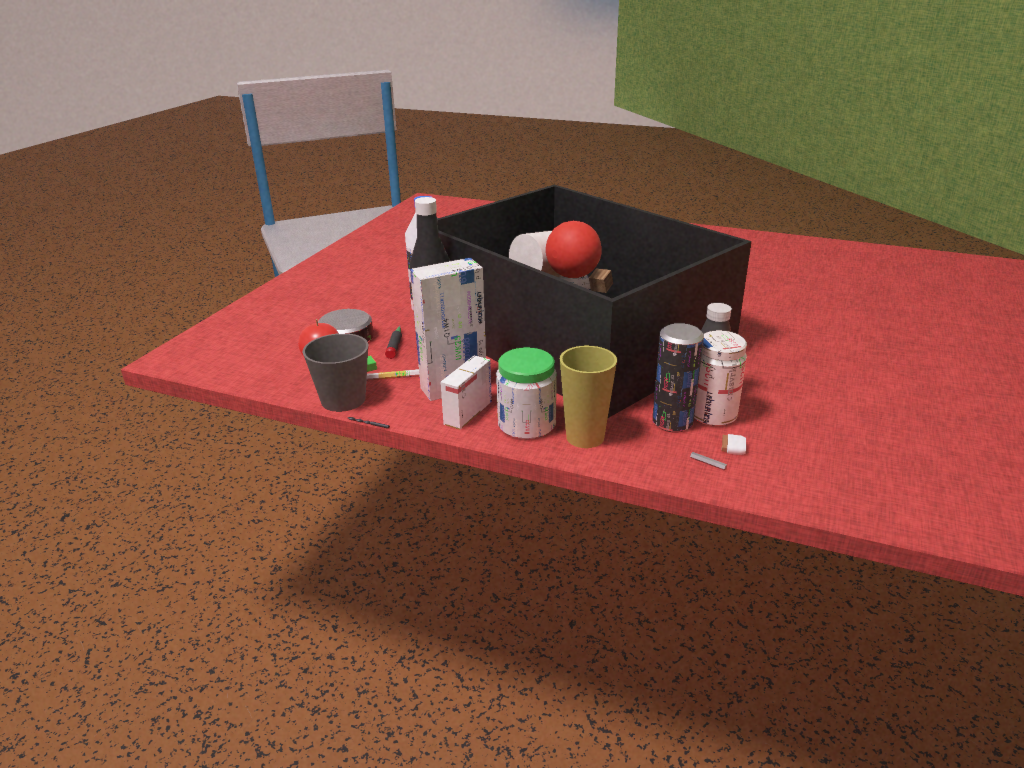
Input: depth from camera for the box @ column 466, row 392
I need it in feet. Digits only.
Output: 3.3
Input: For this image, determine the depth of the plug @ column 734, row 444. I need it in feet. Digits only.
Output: 3.2
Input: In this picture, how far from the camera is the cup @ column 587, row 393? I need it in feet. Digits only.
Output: 3.1
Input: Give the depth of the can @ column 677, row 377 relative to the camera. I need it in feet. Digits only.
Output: 3.2
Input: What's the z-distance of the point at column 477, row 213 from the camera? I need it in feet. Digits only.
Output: 4.2
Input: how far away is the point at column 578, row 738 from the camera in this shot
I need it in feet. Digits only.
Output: 4.4
